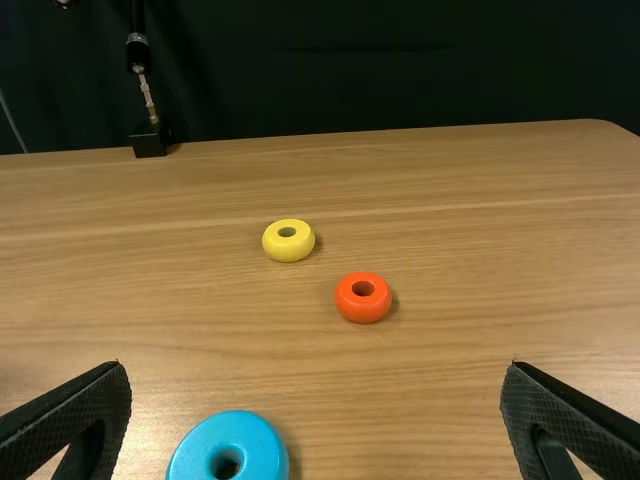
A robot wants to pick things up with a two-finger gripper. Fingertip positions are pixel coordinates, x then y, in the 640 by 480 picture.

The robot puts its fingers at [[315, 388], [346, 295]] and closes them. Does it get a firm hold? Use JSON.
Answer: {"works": false, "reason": "finger_hits_object"}

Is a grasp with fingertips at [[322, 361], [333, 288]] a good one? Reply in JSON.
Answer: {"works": false, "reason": "slips"}

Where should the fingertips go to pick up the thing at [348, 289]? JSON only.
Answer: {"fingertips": [[322, 302], [404, 306]]}

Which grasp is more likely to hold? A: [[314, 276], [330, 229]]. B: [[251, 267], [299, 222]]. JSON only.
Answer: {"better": "B", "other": "misses"}

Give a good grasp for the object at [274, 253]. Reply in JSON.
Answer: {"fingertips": [[251, 251], [326, 242]]}

